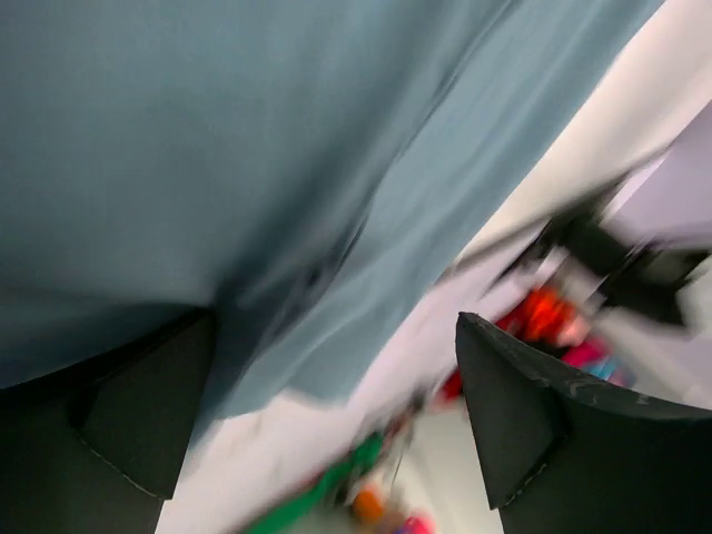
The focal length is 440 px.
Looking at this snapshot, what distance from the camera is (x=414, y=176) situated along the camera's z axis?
16.3cm

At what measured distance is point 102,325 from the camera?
0.391 feet

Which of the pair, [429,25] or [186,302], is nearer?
[429,25]

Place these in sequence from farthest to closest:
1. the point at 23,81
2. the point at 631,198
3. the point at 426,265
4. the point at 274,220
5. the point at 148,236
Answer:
the point at 631,198 → the point at 426,265 → the point at 274,220 → the point at 148,236 → the point at 23,81

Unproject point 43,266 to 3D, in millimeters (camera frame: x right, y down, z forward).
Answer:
(-66, -1, 93)

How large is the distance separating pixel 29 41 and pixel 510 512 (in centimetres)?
12.8

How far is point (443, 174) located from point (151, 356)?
0.13m

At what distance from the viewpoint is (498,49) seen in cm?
13.9

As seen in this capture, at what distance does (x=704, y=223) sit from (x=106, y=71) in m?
0.79

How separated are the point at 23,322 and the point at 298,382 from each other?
0.550 ft

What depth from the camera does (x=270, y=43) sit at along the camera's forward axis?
0.294ft

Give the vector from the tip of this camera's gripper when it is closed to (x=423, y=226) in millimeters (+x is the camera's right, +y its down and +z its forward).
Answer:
(39, -37, 47)

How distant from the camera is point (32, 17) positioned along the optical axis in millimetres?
62

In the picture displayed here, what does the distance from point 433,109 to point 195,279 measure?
0.09 m

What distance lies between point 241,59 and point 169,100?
0.055 ft

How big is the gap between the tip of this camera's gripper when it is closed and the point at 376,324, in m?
0.11

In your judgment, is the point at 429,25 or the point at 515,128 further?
the point at 515,128

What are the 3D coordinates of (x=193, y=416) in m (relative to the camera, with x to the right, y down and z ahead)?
(-0.047, 0.044, 0.132)

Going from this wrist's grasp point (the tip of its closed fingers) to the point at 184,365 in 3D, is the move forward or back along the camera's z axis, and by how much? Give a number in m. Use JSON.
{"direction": "back", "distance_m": 0.024}

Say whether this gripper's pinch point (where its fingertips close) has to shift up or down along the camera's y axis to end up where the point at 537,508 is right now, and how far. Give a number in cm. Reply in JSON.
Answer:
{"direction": "down", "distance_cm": 2.9}

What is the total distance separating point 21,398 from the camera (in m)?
0.07

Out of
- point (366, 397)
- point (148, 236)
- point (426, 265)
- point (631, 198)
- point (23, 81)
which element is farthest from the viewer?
point (631, 198)

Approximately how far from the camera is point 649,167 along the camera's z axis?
59.8cm

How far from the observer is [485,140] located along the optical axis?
0.586 feet

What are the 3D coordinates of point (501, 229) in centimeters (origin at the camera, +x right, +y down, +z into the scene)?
(11.6, -3.1, 32.9)

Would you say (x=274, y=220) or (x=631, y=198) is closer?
(x=274, y=220)

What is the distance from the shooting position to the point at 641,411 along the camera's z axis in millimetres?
64
